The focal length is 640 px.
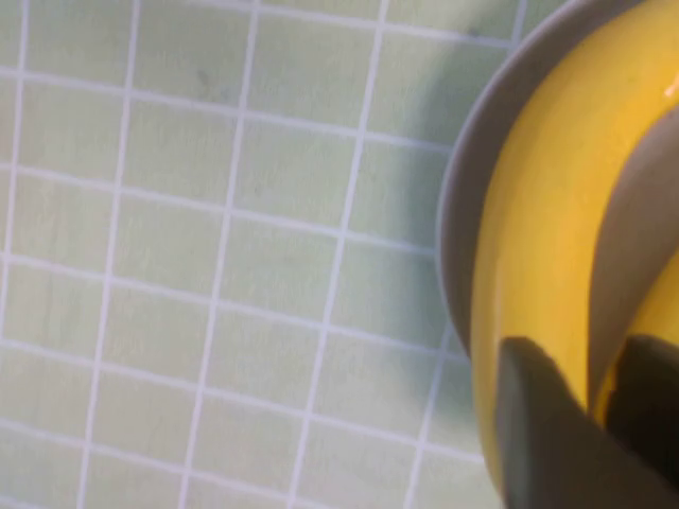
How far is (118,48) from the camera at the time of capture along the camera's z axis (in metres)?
0.260

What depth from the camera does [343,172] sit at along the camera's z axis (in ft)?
0.834

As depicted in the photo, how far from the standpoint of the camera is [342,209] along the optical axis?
258 mm

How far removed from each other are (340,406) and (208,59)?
0.154m

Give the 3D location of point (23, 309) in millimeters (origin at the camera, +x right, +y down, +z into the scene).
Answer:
(-142, 18, 294)

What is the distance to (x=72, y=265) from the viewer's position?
0.285 meters

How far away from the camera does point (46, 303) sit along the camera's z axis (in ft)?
0.956

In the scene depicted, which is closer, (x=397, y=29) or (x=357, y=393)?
(x=397, y=29)

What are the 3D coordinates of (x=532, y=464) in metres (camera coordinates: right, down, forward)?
(0.022, 0.023, 0.074)

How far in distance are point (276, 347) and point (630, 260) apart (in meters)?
0.144

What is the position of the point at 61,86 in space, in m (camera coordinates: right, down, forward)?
(-0.114, -0.075, 0.268)

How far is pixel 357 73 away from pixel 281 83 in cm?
3.0

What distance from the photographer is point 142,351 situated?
288 millimetres

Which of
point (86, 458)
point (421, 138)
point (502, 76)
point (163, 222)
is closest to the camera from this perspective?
point (502, 76)

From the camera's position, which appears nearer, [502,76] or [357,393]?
[502,76]

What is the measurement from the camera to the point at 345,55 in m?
0.245

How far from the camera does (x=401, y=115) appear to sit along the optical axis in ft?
0.803

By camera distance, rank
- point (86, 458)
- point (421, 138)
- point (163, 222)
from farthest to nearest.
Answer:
point (86, 458)
point (163, 222)
point (421, 138)

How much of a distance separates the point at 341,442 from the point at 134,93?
6.72 inches

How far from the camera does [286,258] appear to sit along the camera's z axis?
0.267 meters

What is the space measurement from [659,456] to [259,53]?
0.202 m

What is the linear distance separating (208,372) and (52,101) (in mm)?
132

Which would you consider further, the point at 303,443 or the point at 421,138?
the point at 303,443
